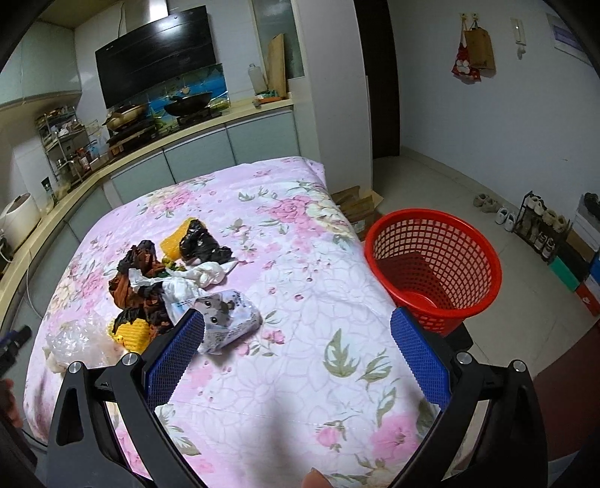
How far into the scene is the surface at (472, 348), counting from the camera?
About 69.1 cm from the camera.
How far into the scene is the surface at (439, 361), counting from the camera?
About 6.3 cm from the camera.
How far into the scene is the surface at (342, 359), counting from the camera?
About 17.8 cm from the camera.
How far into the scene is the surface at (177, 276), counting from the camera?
About 23.4 cm from the camera.
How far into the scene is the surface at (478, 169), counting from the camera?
About 143.9 cm from the camera.
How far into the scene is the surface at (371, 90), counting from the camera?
About 175.5 cm from the camera.
